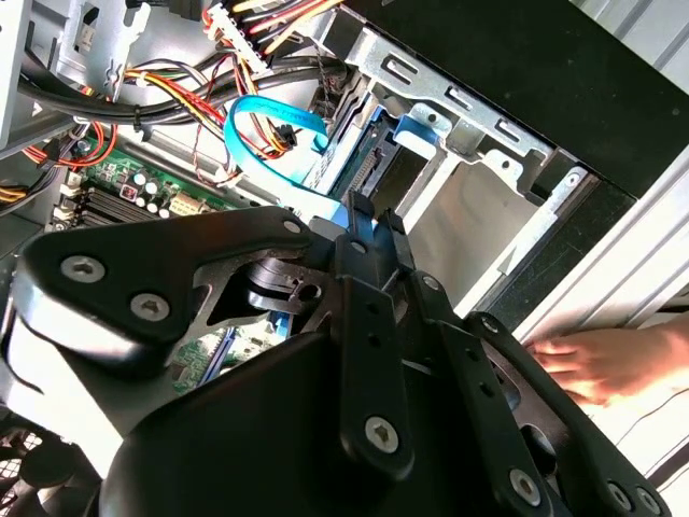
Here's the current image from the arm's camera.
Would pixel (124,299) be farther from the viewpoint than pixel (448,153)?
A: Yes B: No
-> B
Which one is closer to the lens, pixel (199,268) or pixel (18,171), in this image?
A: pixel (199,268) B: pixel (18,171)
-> A
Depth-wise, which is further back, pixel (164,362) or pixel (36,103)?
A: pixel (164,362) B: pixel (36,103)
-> B
